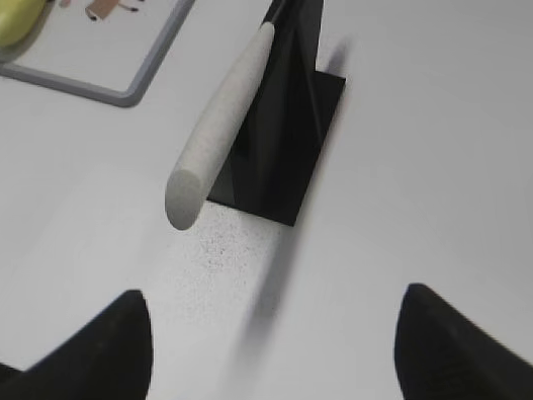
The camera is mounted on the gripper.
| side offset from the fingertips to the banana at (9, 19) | Left by 22.2 cm. |
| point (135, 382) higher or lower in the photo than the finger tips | Lower. |
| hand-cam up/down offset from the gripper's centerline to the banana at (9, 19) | Up by 5.6 cm. |
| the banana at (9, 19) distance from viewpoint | 42.8 cm. |
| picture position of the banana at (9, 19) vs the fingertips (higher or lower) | Higher. |
